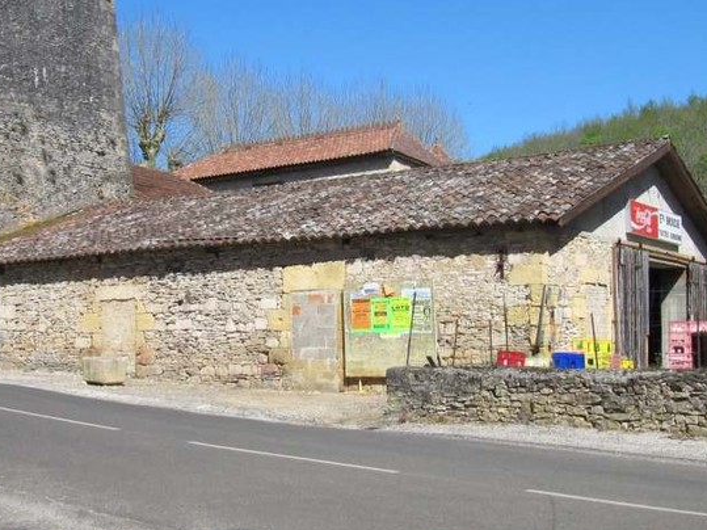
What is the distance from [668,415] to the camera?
43.4ft

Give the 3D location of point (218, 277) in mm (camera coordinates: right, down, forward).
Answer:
(-2871, 265, 20363)

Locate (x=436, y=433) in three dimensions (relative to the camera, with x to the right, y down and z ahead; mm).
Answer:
(1169, 2402, 13884)

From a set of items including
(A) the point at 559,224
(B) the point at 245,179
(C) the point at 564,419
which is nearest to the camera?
(C) the point at 564,419

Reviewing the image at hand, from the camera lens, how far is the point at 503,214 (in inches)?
676

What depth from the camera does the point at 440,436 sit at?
44.4 ft

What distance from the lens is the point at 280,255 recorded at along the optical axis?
19540 mm

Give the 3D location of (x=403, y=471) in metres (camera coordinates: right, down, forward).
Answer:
(0.48, 1.99, 9.38)

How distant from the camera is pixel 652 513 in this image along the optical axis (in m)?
7.53

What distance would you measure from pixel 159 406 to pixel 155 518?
399 inches

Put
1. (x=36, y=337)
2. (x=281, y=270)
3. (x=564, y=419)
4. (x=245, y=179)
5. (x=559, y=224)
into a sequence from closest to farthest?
1. (x=564, y=419)
2. (x=559, y=224)
3. (x=281, y=270)
4. (x=36, y=337)
5. (x=245, y=179)

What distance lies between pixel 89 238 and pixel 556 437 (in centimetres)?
1370

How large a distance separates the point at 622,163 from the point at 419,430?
761cm

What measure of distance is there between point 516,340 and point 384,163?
63.4 ft

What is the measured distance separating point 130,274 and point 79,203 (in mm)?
8895

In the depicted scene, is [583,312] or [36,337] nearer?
[583,312]

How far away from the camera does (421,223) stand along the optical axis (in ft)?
58.4

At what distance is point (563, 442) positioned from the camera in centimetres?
1272

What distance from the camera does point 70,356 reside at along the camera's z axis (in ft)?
73.6

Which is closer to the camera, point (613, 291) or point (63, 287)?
point (613, 291)

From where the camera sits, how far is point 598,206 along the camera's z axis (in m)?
18.4

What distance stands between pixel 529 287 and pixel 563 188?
213cm
